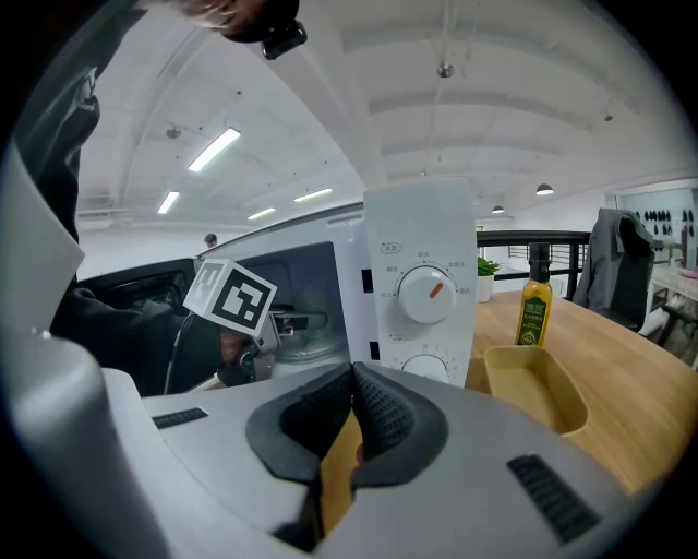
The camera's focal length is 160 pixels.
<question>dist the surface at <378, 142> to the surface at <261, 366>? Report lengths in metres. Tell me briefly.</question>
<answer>roughly 4.86 m</answer>
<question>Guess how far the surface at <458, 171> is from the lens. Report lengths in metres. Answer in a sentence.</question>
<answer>I'd say 4.60 m.</answer>
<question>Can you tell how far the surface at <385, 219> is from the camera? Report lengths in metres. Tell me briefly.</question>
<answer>0.12 m.</answer>
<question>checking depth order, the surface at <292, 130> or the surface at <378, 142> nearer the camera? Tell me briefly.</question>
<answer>Should be the surface at <292, 130>.</answer>
